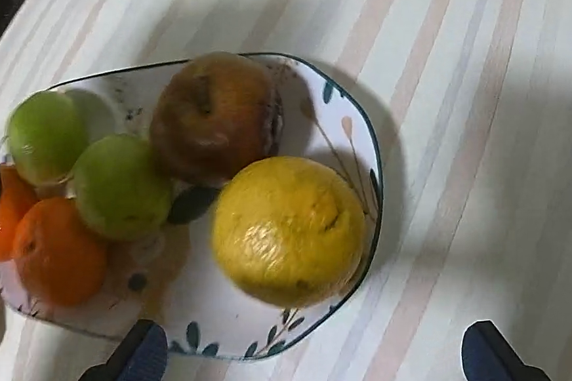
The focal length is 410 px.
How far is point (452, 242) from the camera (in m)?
0.200
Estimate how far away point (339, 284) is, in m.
0.158
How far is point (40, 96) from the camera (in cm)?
19.8
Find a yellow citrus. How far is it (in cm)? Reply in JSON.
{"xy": [290, 231], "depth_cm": 14.4}
